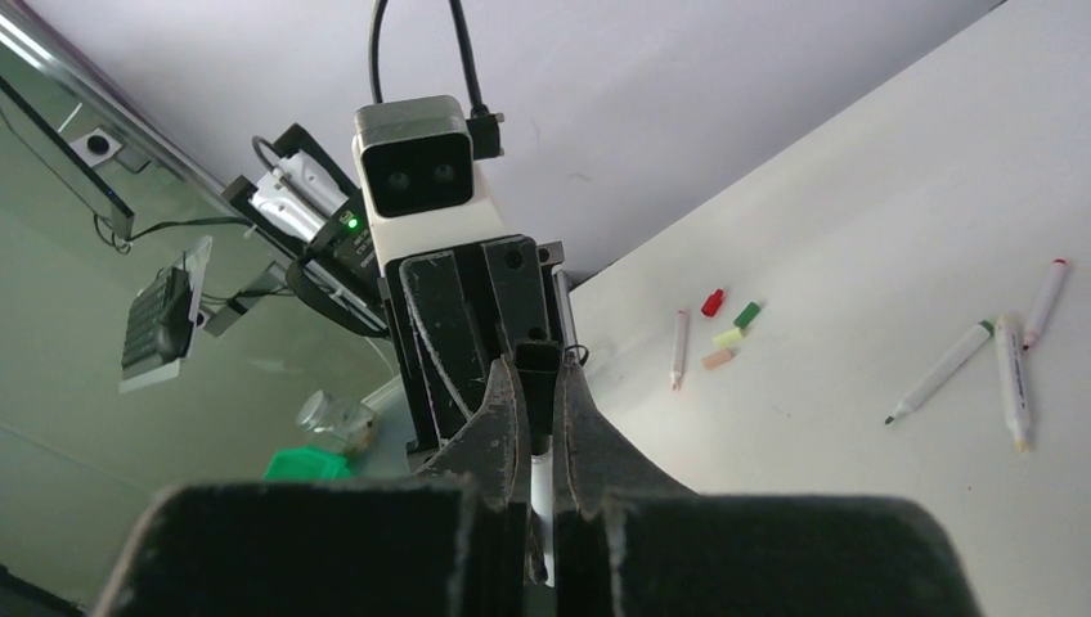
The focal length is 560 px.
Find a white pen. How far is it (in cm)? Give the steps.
Location: (975, 337)
Endpoints: (889, 423), (990, 322)
Size in pixels = sqrt((990 - 889)**2 + (423 - 322)**2) = 143 px
Physical size ~ 11.0 cm
Distance = focal length * physical size / size in pixels = 560 * 11.0 / 143 = 43.1 cm
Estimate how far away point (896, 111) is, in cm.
66.6
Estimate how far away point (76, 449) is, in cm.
133.1
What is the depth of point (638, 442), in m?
0.585
